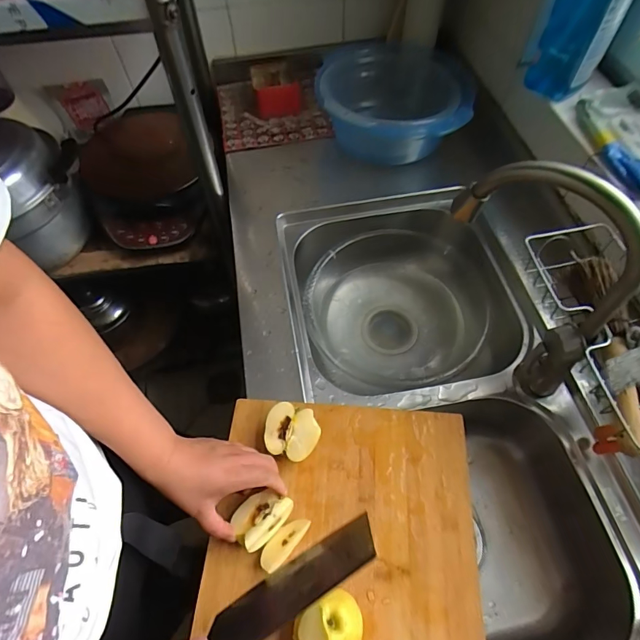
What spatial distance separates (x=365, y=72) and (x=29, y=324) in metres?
0.77

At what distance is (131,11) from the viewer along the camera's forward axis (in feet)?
1.58

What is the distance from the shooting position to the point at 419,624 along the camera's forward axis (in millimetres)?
411

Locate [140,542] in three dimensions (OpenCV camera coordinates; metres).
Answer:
(-0.155, 0.192, 0.354)

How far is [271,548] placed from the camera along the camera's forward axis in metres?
0.44

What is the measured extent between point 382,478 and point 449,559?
0.11 metres

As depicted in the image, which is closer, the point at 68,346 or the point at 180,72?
the point at 68,346

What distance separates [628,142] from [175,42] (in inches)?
25.23

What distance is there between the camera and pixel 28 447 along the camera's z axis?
0.21 metres

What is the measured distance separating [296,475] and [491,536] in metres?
0.34

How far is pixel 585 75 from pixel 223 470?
30.51 inches

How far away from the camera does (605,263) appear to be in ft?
1.56

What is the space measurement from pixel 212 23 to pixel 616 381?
1021 millimetres

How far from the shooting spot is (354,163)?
759mm

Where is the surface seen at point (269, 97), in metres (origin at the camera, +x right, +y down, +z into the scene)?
(-0.103, -0.458, 0.841)

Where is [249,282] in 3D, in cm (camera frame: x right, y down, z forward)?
(-11.6, -6.1, 66.6)

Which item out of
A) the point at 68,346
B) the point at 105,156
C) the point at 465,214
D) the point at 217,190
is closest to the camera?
the point at 68,346

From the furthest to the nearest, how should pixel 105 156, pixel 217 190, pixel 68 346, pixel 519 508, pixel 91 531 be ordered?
pixel 105 156 → pixel 217 190 → pixel 519 508 → pixel 68 346 → pixel 91 531

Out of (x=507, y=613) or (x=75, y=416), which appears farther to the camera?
(x=507, y=613)

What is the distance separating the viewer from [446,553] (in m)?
0.44

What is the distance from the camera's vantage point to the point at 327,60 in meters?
0.81

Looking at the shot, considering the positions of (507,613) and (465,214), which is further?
(507,613)

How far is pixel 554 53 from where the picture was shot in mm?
652
